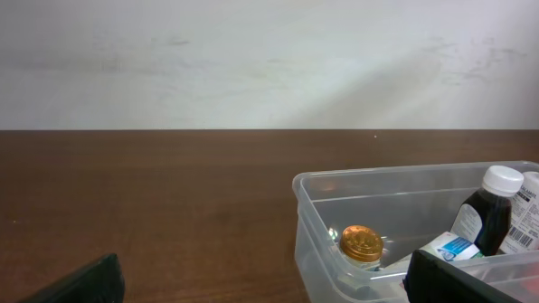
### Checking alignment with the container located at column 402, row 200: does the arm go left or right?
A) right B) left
A) right

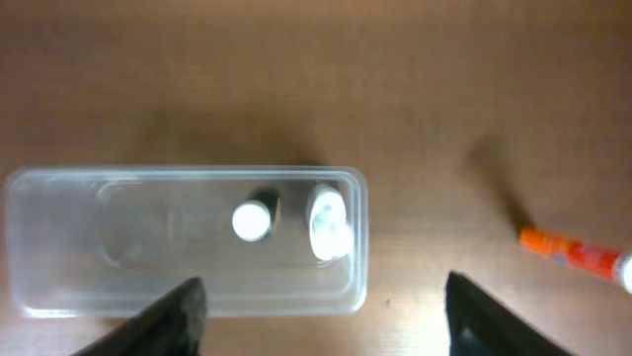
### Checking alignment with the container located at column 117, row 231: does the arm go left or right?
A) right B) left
B) left

